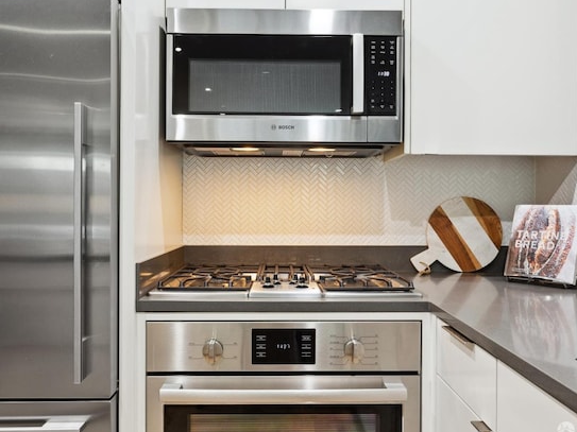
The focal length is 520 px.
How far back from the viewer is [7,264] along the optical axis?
141 cm

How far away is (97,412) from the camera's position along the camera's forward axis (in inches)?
56.2

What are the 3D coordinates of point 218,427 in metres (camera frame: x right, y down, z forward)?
(-0.20, 0.60, 1.49)

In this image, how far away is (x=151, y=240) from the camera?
5.36 ft

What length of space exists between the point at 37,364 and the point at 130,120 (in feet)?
2.33

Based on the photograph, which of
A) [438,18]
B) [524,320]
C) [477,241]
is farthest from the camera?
[477,241]

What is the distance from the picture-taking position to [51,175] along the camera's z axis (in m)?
1.40

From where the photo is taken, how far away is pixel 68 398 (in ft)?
4.66

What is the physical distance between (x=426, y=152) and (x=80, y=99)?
1.10 m

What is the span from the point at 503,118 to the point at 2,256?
1.61m

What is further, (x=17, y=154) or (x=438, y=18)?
(x=438, y=18)

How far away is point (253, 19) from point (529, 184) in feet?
4.23

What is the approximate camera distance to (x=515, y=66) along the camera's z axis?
176cm

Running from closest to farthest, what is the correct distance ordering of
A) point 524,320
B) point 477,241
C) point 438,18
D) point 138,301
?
point 524,320 < point 138,301 < point 438,18 < point 477,241

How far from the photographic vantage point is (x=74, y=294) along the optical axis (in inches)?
53.3

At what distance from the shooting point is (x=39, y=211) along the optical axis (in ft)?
4.60

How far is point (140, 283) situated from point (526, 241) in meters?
1.31

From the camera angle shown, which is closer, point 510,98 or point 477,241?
point 510,98

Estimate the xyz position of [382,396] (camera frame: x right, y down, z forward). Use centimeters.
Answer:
(26, 50, 144)

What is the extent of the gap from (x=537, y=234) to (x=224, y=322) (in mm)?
1117

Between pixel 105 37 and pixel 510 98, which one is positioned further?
pixel 510 98

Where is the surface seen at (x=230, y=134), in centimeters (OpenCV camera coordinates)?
(-19, -27, 173)

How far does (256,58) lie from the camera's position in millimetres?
1745
